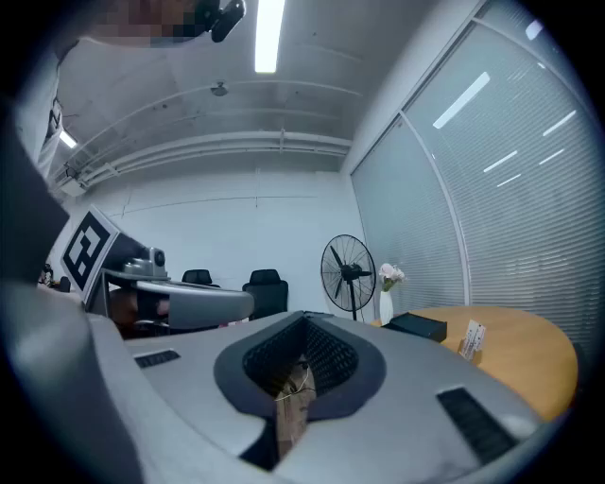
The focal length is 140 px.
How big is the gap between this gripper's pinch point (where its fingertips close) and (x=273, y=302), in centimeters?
160.5

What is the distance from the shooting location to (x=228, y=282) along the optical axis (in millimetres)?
1566

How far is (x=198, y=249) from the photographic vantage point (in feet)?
5.203

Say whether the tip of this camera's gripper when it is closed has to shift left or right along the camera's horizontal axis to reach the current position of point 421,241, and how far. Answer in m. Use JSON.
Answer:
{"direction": "right", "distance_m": 0.978}

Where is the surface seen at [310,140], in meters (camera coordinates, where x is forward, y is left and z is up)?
(1.675, -0.103, 1.330)

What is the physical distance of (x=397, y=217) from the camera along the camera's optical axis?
121.3cm

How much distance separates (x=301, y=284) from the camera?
5.626ft

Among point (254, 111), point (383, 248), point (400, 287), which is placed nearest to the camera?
point (400, 287)

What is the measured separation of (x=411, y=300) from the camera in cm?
104.2

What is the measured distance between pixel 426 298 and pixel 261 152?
2.816 metres

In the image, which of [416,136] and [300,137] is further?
[300,137]

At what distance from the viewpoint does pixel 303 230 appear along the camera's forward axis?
6.163ft

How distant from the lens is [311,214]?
76.99 inches

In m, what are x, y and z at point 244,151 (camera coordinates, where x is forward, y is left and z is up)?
(1.677, 0.796, 1.200)

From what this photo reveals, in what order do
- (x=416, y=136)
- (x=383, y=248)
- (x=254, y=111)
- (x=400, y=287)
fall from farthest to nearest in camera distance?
(x=254, y=111) → (x=383, y=248) → (x=400, y=287) → (x=416, y=136)

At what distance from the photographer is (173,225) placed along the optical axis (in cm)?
158.1

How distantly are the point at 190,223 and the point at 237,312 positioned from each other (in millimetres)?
2137

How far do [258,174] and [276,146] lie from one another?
49.4 centimetres

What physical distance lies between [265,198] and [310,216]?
676mm

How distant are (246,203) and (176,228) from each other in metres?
1.064

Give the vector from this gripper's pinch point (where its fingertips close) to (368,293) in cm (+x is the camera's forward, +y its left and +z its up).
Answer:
(104.1, -58.5, -42.4)

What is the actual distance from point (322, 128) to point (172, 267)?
123.33 inches

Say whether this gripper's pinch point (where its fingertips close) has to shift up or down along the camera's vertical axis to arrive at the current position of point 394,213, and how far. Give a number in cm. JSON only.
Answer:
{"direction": "up", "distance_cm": 31.4}

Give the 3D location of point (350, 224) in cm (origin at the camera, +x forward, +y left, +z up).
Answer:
(200.9, -69.2, 22.2)

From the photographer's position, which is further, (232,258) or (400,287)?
(232,258)

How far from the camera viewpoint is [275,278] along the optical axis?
64.34 inches

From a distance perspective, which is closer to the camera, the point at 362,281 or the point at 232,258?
the point at 362,281
